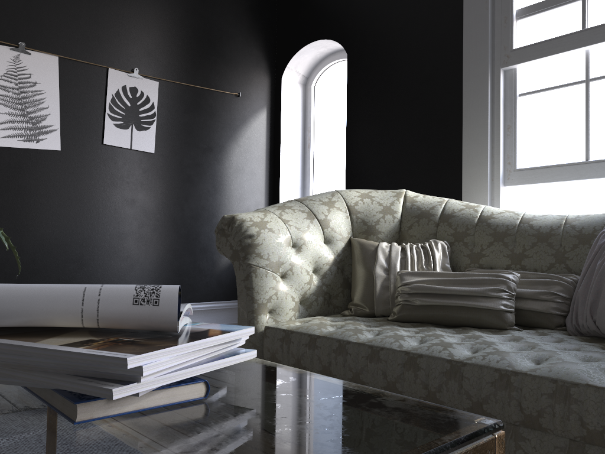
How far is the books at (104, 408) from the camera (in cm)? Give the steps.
Endpoints: (36, 397), (209, 386)
Physical span ≈ 22.3 cm
Apparent span = √((209 − 36)² + (397 − 386)²) = 173 px
Focal length ≈ 520 px
Depth = focal length × physical span / apparent span = 520 × 22.3 / 173 = 67.0 cm
